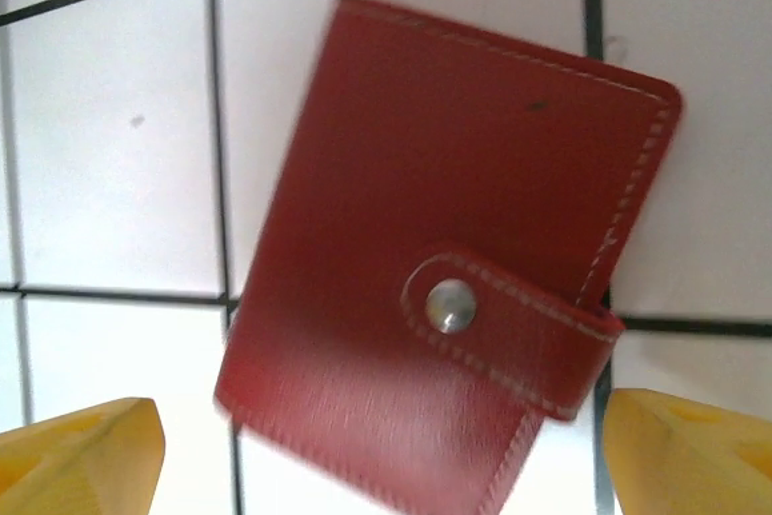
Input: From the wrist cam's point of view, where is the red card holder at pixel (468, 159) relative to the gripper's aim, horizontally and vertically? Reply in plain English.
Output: Needs 17 millimetres to the right and 38 millimetres up to point at the red card holder.
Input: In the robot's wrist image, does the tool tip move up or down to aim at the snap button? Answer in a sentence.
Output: Head up to aim at the snap button.
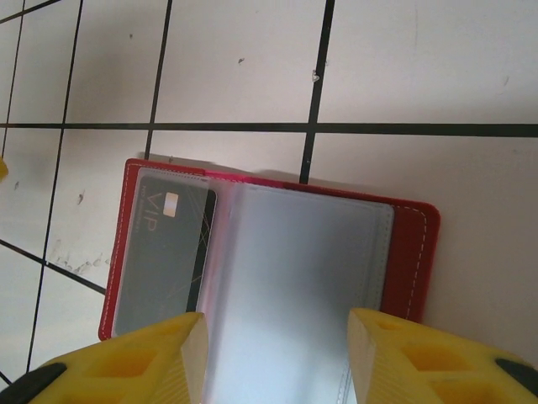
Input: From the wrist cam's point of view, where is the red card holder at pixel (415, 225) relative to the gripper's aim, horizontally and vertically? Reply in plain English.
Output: Needs 45 millimetres to the right and 19 millimetres up to point at the red card holder.
